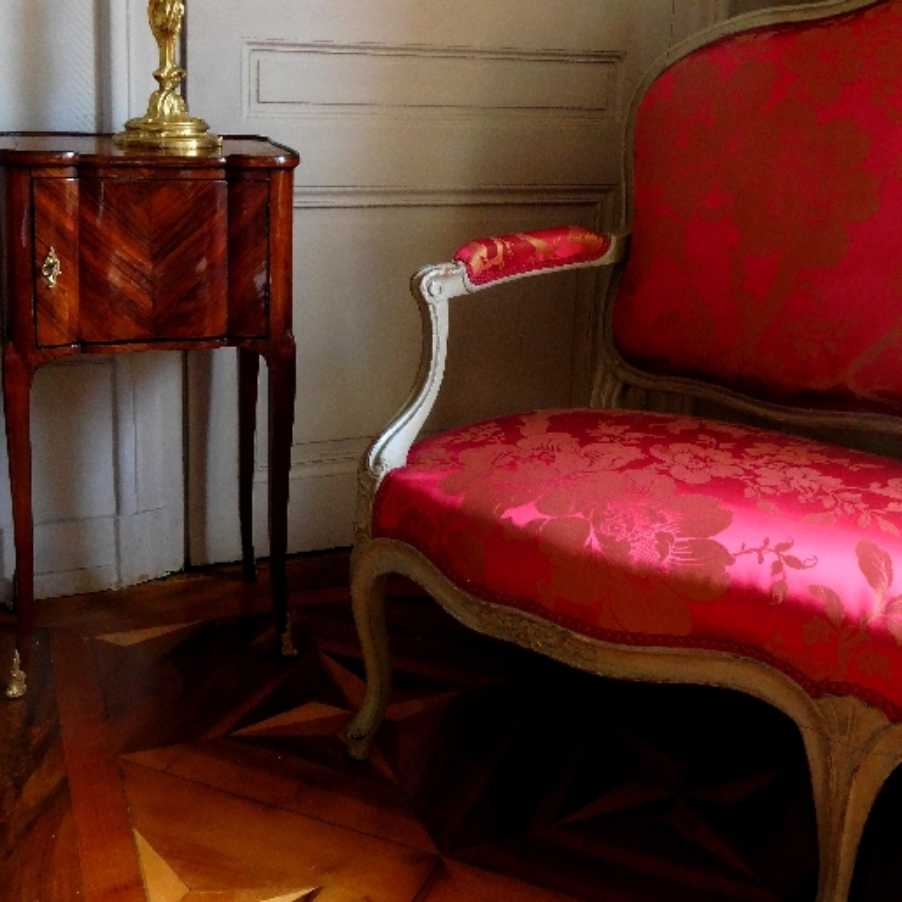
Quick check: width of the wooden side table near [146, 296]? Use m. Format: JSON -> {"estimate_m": 0.352}
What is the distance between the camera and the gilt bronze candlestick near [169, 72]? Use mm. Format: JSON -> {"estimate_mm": 2359}
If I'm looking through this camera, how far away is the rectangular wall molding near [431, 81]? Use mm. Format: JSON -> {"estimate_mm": 2683}
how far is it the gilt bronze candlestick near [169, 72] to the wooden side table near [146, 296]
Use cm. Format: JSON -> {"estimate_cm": 30.1}
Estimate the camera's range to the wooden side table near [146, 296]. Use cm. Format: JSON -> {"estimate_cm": 227.4}
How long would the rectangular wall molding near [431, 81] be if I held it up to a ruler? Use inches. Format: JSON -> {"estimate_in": 21.2}
